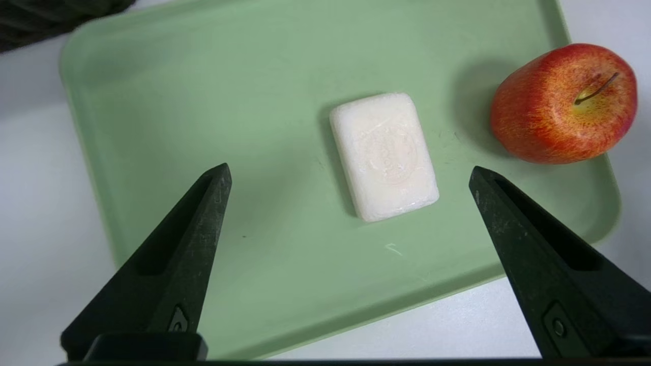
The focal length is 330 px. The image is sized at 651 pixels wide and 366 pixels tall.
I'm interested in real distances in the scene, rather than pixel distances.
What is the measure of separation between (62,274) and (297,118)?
0.208 m

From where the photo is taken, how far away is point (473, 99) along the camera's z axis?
264 mm

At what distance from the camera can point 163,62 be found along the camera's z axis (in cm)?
24.9

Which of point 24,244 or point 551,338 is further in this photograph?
point 24,244

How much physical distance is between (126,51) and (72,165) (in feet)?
0.312

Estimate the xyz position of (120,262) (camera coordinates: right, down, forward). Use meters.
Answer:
(-0.151, 0.057, 0.239)

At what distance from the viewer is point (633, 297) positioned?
6.8 cm

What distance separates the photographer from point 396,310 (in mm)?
248

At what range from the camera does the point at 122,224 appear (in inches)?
9.49

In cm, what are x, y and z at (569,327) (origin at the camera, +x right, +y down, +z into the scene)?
(5.5, 3.2, 7.4)

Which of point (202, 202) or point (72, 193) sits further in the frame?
point (72, 193)

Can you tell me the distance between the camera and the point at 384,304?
251 millimetres

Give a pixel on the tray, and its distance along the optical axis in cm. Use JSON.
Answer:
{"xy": [152, 101], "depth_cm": 24.7}

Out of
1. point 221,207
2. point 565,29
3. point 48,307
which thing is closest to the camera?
point 221,207

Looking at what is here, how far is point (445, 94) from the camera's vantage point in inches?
10.36

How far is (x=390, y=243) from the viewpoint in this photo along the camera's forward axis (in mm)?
254

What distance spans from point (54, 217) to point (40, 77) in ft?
0.347

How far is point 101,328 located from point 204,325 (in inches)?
7.89
